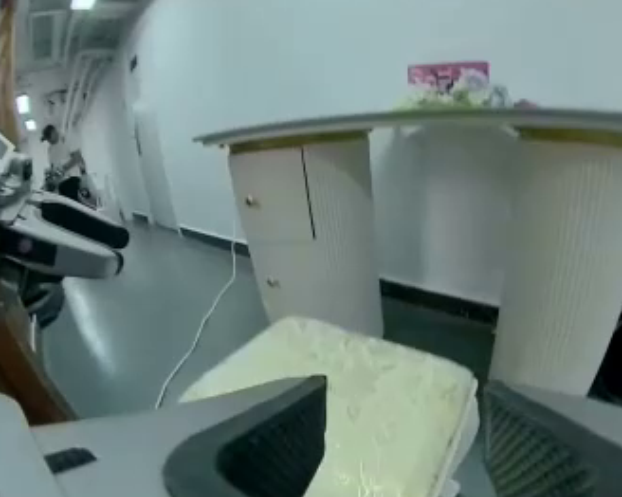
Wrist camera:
Determine the distance from the stool at pixel (363, 450) to point (418, 258).
A. 165cm B. 88cm C. 588cm D. 312cm
B. 88cm
In the actual world, point (334, 25) is how far from point (456, 55)?
A. 168cm B. 93cm C. 52cm
C. 52cm
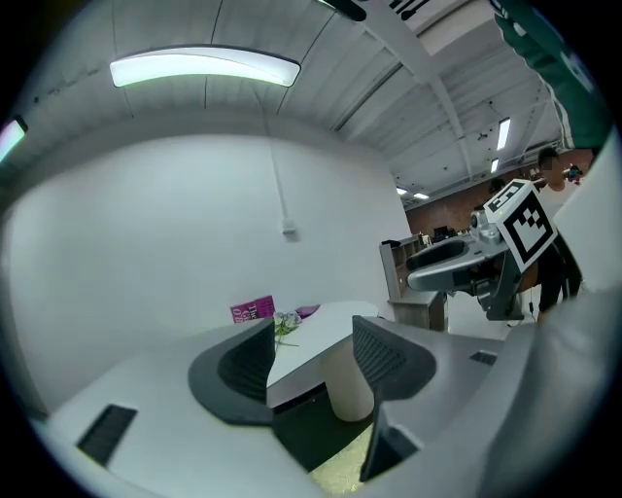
Determine the distance from point (385, 360) to the table at pixel (320, 335).
A. 13cm B. 59cm C. 27cm
B. 59cm
In the actual world, point (414, 320) is how far from point (394, 197)?
A. 245cm B. 147cm
B. 147cm
